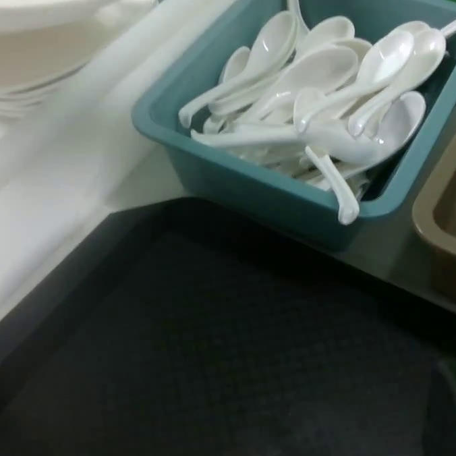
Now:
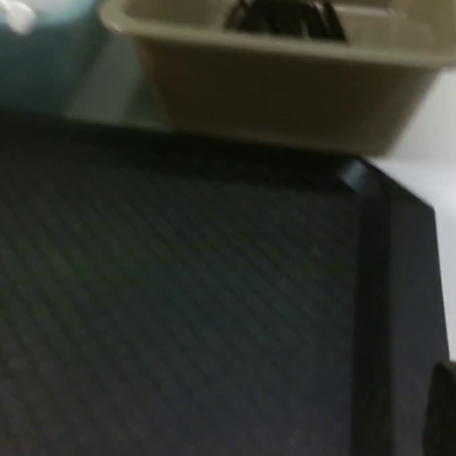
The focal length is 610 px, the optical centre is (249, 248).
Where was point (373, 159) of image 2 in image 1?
out of view
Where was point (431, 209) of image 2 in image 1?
out of view
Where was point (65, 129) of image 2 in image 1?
[349, 275]
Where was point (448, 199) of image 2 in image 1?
out of view
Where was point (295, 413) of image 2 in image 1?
out of view
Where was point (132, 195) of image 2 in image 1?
[395, 363]
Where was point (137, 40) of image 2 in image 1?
[437, 245]
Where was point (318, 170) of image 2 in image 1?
out of view
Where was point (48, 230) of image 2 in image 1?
[325, 380]
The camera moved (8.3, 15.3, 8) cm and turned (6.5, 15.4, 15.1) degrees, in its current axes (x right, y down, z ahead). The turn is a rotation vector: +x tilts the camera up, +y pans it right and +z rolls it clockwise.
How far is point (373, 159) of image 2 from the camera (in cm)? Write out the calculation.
Match in image 1: out of view, so can't triangulate
Estimated depth ≈ 41.9 cm
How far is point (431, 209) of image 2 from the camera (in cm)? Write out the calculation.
Match in image 1: out of view, so can't triangulate
Estimated depth ≈ 32.9 cm
